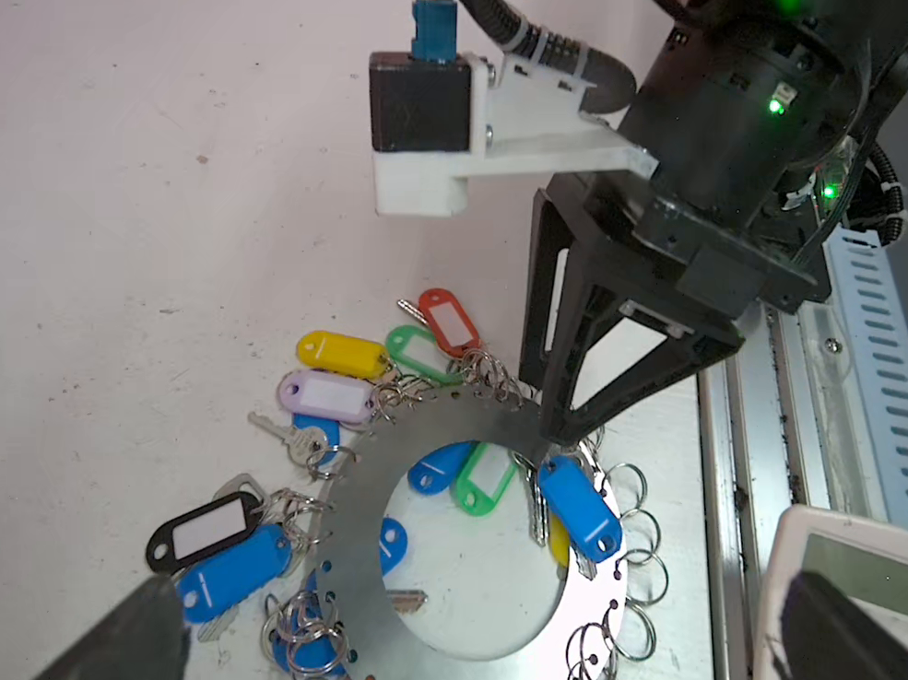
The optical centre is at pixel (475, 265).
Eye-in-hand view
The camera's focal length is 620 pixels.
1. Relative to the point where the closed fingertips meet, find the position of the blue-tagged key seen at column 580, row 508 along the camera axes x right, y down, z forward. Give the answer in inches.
[1.8, 2.1, 7.5]
